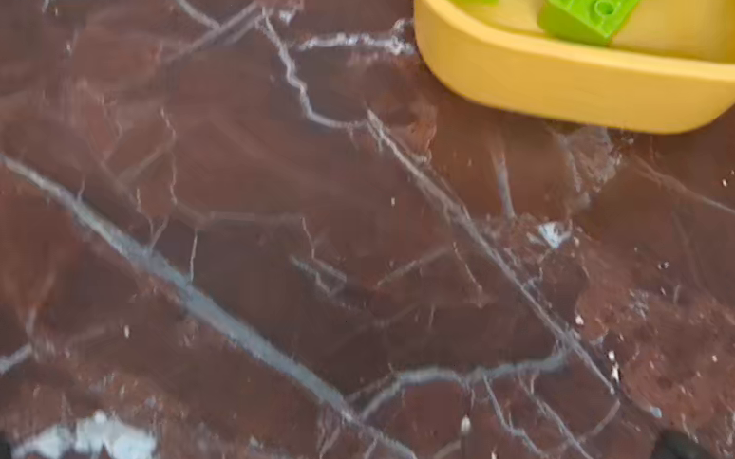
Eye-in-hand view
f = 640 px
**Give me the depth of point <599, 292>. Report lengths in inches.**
About 10.5 in.

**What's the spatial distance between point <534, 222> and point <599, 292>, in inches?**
About 1.4 in.

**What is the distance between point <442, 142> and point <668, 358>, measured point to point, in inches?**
About 4.5 in.

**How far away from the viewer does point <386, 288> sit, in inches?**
About 10.4 in.

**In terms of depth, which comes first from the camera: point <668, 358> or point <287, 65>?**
Point <668, 358>.

